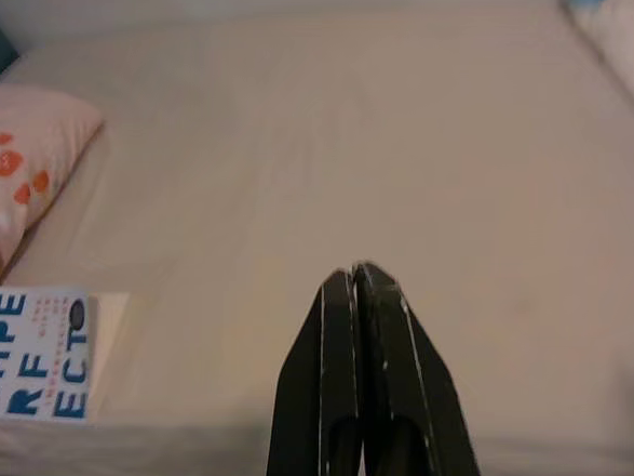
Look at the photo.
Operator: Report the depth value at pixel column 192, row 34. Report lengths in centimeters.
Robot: 95.5 centimeters
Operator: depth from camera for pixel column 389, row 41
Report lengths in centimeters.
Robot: 84.8 centimeters
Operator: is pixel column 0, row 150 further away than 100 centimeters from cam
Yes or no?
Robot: no
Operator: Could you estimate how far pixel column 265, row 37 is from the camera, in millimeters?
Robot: 904 millimeters
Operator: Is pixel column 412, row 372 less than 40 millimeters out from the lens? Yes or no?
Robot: no
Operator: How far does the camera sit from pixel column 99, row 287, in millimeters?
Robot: 559 millimeters
